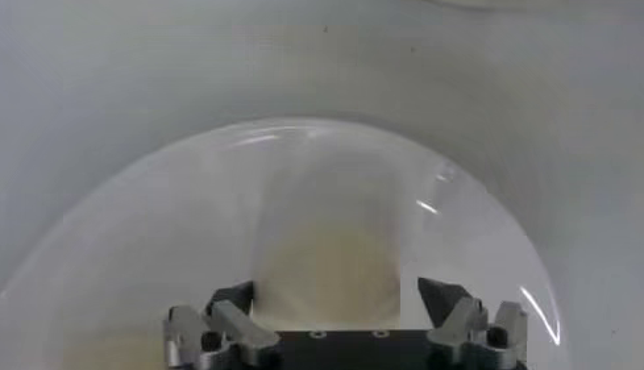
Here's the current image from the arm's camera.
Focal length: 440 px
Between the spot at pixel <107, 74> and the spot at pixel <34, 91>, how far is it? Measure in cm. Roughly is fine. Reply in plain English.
Measured in 3D, the distance from the spot at pixel <34, 91> to the spot at pixel <107, 74> is 4 cm.

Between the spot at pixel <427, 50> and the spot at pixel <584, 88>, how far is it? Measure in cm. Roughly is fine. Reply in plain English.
Measured in 3D, the distance from the spot at pixel <584, 88> to the spot at pixel <427, 50> is 11 cm.

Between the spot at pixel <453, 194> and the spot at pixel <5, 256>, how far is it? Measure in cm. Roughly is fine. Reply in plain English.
Measured in 3D, the distance from the spot at pixel <5, 256> to the spot at pixel <453, 194> is 23 cm.

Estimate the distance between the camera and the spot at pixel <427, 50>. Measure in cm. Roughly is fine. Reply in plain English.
The spot at pixel <427, 50> lies at roughly 26 cm from the camera.

